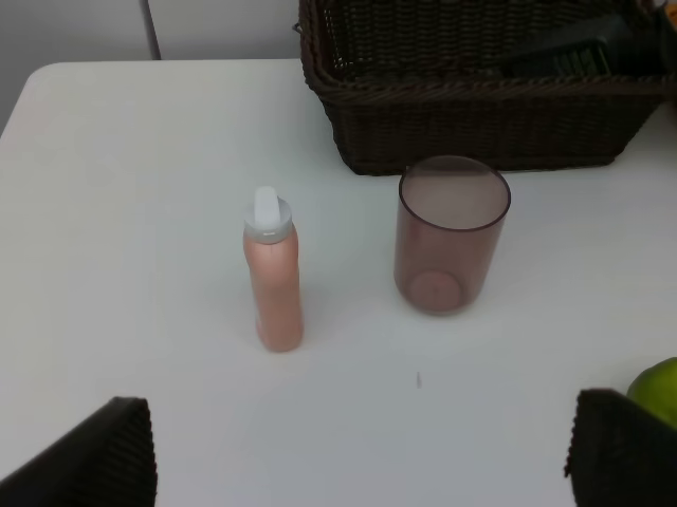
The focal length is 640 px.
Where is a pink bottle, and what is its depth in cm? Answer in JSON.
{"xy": [271, 240], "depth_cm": 37.2}
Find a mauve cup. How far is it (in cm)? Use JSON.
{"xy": [455, 200], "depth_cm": 43.9}
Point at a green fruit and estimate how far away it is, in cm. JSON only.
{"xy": [652, 390], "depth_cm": 36.6}
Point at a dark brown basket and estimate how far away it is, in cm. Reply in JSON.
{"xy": [396, 68], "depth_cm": 64.6}
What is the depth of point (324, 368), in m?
0.432
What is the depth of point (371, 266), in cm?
49.0
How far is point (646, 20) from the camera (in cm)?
54.9
